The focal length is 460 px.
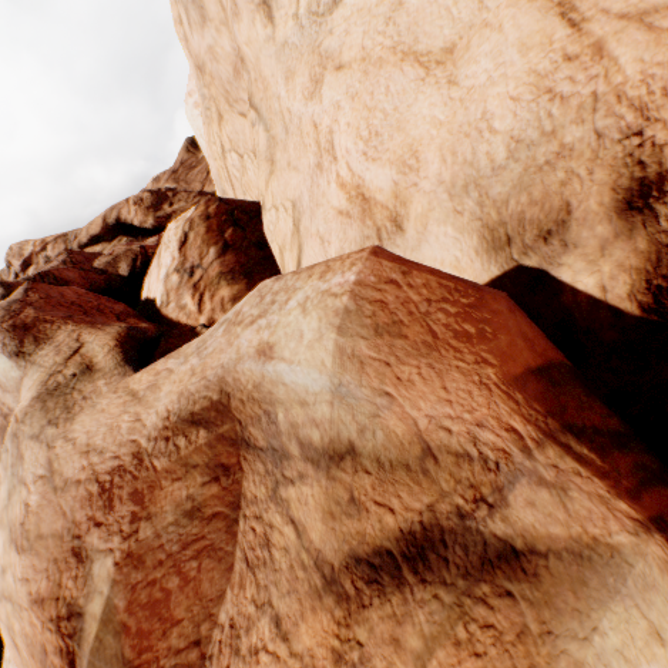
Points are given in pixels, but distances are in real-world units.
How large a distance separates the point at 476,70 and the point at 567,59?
3.25 feet

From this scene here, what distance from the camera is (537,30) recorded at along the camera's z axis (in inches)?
172

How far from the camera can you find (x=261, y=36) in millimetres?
8155

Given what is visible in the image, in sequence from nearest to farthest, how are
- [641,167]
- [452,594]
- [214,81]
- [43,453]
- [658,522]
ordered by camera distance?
[658,522] → [452,594] → [641,167] → [43,453] → [214,81]

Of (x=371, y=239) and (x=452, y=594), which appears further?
(x=371, y=239)

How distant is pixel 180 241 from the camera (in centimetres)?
884

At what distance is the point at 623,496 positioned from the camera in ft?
9.87

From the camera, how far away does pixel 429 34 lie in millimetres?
5757

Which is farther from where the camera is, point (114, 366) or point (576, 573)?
point (114, 366)

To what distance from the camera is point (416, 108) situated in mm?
5447

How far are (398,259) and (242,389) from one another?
1.75m

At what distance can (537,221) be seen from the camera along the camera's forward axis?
411 centimetres

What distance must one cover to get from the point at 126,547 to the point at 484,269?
4.41 m

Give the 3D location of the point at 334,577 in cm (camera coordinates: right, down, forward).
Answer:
(-1, 197, 362)

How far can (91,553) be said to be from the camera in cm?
425

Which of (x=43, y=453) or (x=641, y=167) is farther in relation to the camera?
(x=43, y=453)

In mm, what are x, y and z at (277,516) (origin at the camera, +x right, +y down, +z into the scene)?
(-515, 1617, 3967)

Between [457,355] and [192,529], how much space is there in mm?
2957

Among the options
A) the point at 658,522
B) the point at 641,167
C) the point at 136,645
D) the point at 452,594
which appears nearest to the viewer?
the point at 658,522

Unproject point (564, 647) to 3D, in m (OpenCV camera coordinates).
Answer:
(1.49, 2.04, 2.99)

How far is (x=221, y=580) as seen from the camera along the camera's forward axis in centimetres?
417

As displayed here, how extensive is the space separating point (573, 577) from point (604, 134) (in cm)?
341

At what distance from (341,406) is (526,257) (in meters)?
2.17
